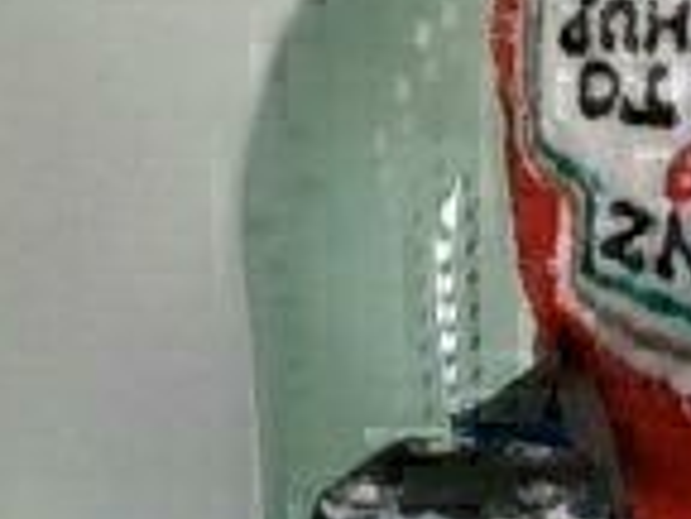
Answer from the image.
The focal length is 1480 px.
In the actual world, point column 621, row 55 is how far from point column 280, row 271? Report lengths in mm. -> I'd say 228 mm.
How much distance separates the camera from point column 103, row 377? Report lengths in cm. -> Maybe 36.6 cm.
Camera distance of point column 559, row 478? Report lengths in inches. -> About 5.0 in.
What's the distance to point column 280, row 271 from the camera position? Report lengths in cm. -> I'd estimate 36.1 cm.
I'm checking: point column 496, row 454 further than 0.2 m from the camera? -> Nope
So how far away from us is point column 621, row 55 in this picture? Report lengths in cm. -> Roughly 13.8 cm from the viewpoint.
